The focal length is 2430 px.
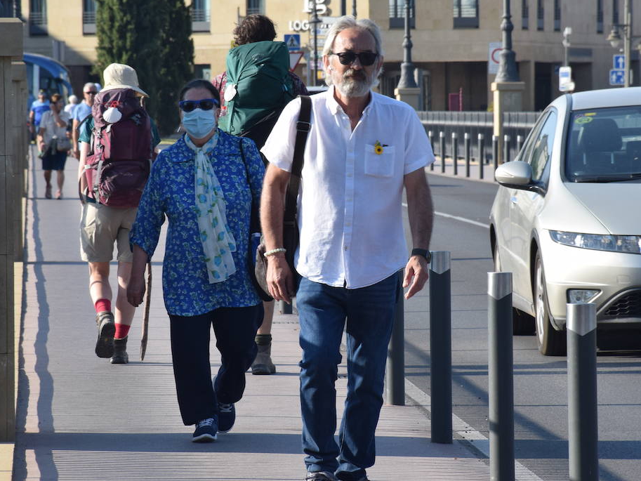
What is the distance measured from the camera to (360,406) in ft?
29.2

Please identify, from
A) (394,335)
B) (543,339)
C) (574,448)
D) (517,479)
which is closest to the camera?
(574,448)

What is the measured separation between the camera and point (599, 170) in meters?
15.3

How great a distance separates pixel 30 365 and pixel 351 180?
5885 mm

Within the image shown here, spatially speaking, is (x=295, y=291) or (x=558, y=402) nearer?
(x=295, y=291)

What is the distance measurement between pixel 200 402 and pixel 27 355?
4.32m

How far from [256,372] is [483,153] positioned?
44.3m

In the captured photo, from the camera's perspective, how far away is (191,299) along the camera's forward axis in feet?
35.2

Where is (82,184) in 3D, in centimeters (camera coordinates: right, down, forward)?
(-153, -36, 1564)

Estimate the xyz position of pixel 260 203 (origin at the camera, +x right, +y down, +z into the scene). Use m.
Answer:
(-0.24, -0.15, 9.72)

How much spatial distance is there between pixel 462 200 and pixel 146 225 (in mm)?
29992

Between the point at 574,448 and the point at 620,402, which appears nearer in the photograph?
the point at 574,448

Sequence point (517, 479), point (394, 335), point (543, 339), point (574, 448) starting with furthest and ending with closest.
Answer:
1. point (543, 339)
2. point (394, 335)
3. point (517, 479)
4. point (574, 448)

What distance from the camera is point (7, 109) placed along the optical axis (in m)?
10.3

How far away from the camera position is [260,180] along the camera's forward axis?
36.1 feet

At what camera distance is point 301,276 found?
30.5 ft

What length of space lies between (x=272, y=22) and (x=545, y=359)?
2.71 meters

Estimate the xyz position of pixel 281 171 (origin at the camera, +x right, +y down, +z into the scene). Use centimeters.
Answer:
(-14, -25, 902)

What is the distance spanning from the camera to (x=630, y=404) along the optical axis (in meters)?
12.6

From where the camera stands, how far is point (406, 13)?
7829 centimetres

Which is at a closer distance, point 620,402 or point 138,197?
point 620,402

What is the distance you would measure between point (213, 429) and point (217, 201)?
3.30 feet

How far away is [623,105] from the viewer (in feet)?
52.8
